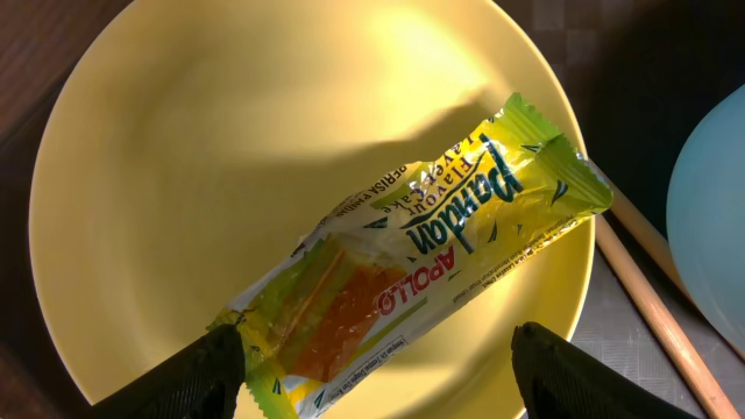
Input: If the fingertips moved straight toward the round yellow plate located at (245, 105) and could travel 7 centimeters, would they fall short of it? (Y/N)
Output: Y
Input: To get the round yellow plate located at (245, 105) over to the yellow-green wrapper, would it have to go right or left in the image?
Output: Right
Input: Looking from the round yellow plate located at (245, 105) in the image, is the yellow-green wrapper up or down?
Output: Down
